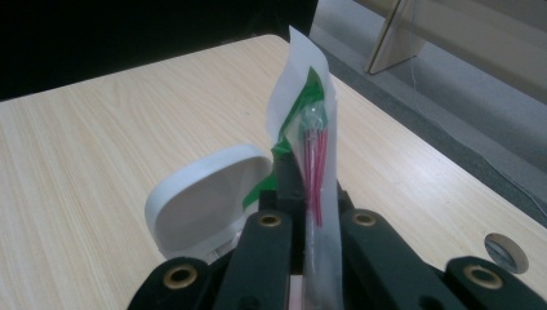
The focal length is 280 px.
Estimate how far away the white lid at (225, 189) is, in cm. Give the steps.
Actual size: about 7.0 cm
Opposite edges: (155, 240), (267, 159)
Size in pixels = sqrt((267 - 155)^2 + (240 - 159)^2) = 138 px
Depth = focal length * actual size / size in pixels = 280 * 7.0 / 138 = 14.2 cm
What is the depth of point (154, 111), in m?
0.404
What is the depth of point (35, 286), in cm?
24.6
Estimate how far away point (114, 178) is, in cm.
32.5
